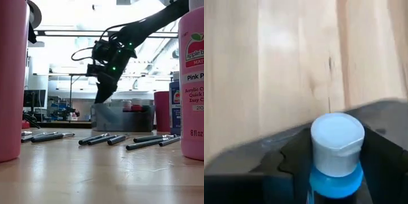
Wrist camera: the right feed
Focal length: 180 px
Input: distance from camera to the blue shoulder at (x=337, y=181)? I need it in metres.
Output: The depth is 0.094 m.
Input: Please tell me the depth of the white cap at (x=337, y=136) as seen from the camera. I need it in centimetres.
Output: I'd estimate 9.0 cm.
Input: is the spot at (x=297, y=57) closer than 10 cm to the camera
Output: nope
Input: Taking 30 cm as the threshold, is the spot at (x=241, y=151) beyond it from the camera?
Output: nope
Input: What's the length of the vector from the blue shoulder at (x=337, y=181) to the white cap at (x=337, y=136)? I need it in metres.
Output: Around 0.025 m, point to point.
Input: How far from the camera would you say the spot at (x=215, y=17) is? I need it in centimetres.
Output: About 20.9 cm from the camera.
